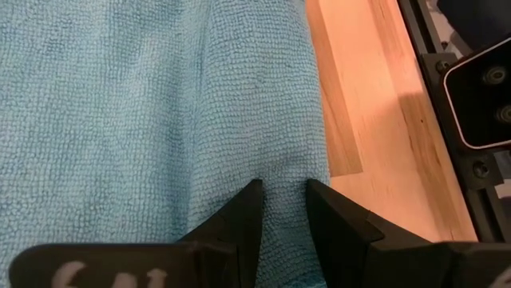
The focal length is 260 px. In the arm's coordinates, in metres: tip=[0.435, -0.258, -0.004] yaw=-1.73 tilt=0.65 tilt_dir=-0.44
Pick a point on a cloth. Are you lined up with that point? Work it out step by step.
Cloth: at (284, 192)
Spot straight below the gripper: (281, 191)
Gap right in the image: about 0.000 m
Gap up in the image: about -0.001 m
Image right, in the arm's axes = (cos(yaw), sin(yaw)) = (cos(-1.73), sin(-1.73)) = (-0.159, -0.987)
Image up, in the arm's axes = (-sin(yaw), cos(yaw)) = (0.987, -0.159)
Move = gap right * image right + gap up * image up = 0.000 * (-0.159, -0.987) + (-0.001) * (0.987, -0.159) = (-0.001, 0.000) m
New position = tip + move = (0.435, -0.258) + (-0.001, 0.000) = (0.434, -0.258) m
Length of the move = sqrt((-0.001)^2 + 0.000^2) = 0.001 m
Lined up (within 0.02 m)? 0.001 < 0.02, so yes
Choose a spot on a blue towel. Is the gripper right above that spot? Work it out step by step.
Blue towel: at (285, 173)
Spot straight below the gripper: (281, 191)
Gap right in the image: about 0.000 m
Gap up in the image: about 0.007 m
Image right, in the arm's axes = (cos(yaw), sin(yaw)) = (cos(-1.73), sin(-1.73)) = (-0.159, -0.987)
Image up, in the arm's axes = (-sin(yaw), cos(yaw)) = (0.987, -0.159)
Move = gap right * image right + gap up * image up = 0.000 * (-0.159, -0.987) + 0.007 * (0.987, -0.159) = (0.007, -0.001) m
New position = tip + move = (0.435, -0.258) + (0.007, -0.001) = (0.442, -0.259) m
Length of the move = sqrt(0.007^2 + (-0.001)^2) = 0.007 m
Lined up (within 0.02 m)? 0.007 < 0.02, so yes
